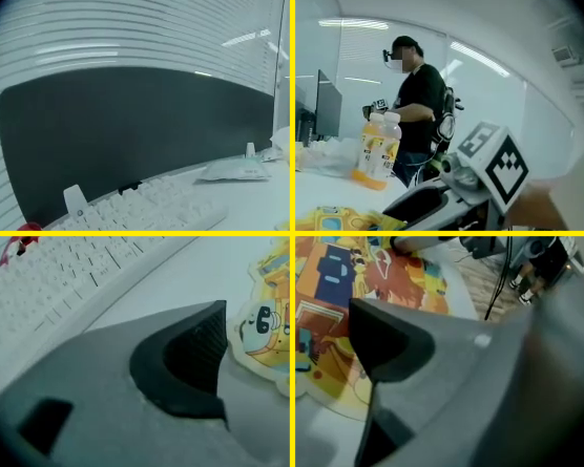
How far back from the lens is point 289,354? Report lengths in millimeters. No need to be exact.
88 mm

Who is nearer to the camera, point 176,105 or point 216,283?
point 216,283

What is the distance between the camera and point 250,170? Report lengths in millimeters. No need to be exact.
370 mm

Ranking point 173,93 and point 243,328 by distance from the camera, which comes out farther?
point 173,93

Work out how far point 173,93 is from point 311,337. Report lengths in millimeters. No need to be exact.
497 mm

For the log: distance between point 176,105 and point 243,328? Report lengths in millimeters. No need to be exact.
461 mm

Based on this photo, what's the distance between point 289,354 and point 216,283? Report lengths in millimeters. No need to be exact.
80 mm

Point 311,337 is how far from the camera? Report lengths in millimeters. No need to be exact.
98 mm

